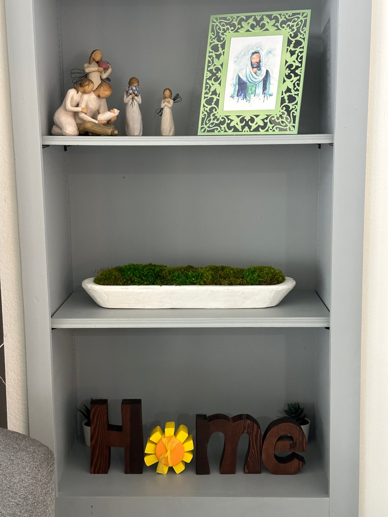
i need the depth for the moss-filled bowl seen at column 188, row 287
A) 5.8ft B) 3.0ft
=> A)
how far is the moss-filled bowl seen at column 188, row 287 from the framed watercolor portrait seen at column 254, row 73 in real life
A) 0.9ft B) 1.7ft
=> B)
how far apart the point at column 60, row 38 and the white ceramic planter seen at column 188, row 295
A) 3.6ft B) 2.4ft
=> B)
